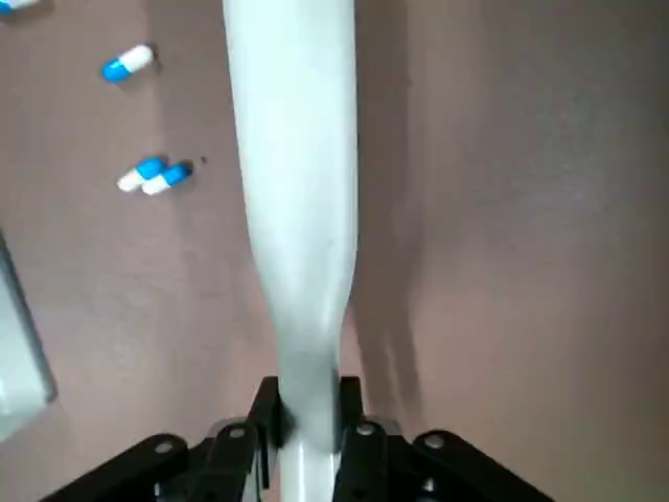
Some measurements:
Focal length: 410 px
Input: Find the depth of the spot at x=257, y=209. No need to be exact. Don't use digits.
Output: Five inches.
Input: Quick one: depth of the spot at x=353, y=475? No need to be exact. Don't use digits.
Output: Three inches.
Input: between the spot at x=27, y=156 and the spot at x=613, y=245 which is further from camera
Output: The spot at x=613, y=245.
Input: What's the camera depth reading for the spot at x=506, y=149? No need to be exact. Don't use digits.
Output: Seven inches.
